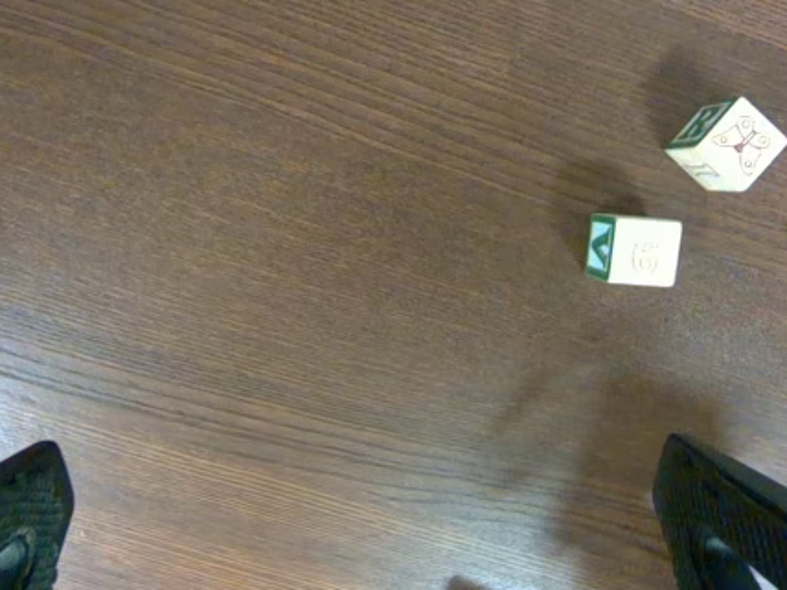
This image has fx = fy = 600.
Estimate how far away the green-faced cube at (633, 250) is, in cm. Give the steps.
Actual span ≈ 3.1 cm
Endpoints: (630, 284), (637, 217)
Span in the image = √((637 − 630)² + (284 − 217)²) = 67 px
Depth = focal length × actual span ÷ span in the image = 600 × 3.1 ÷ 67 = 27.8 cm
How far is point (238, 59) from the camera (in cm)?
28.4
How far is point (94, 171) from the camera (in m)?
0.288
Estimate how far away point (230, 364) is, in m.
0.301
